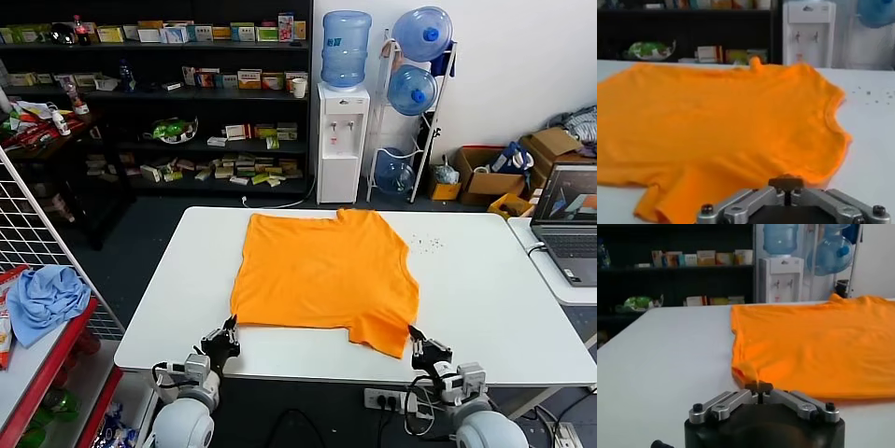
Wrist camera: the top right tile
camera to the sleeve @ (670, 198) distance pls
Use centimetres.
The depth is 26 cm.
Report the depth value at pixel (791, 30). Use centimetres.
I'd estimate 152 cm.
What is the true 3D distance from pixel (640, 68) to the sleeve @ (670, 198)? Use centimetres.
My estimate is 51 cm.
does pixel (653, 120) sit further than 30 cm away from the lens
yes
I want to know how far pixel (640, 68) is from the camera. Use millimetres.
Roughly 697 mm.
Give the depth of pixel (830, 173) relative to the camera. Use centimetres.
28 cm.
